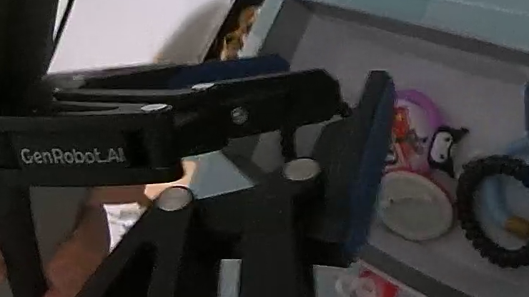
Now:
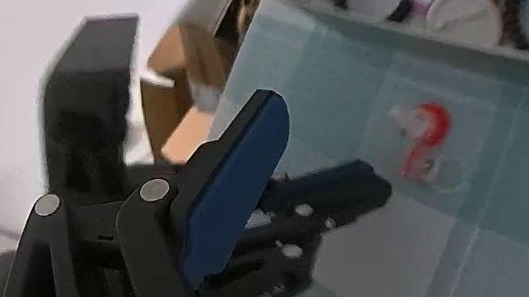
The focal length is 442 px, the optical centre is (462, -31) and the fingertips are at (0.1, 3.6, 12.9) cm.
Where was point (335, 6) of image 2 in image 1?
[283, 153]
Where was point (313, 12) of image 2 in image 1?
[257, 164]
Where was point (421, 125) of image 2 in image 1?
out of view
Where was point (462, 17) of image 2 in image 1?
[411, 198]
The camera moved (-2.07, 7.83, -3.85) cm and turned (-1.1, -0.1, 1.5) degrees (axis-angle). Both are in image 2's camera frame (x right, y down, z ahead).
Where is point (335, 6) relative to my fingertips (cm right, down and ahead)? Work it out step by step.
Match in image 1: (283, 153)
Lens distortion: too large to triangulate
Depth ≈ 25.9 cm
Right of the camera ≈ -7.7 cm
Down from the camera ≈ 2.2 cm
From the fingertips = (right, down, depth) - fingertips = (-7.7, 2.2, 25.9) - (0.1, 3.6, 12.9) = (-7.8, -1.4, 13.0) cm
Between the fingers? no
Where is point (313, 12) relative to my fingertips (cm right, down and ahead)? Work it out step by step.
Match in image 1: (257, 164)
Lens distortion: too large to triangulate
Depth ≈ 22.3 cm
Right of the camera ≈ -7.8 cm
Down from the camera ≈ 2.3 cm
From the fingertips = (right, down, depth) - fingertips = (-7.8, 2.3, 22.3) - (0.1, 3.6, 12.9) = (-7.9, -1.3, 9.4) cm
Between the fingers? no
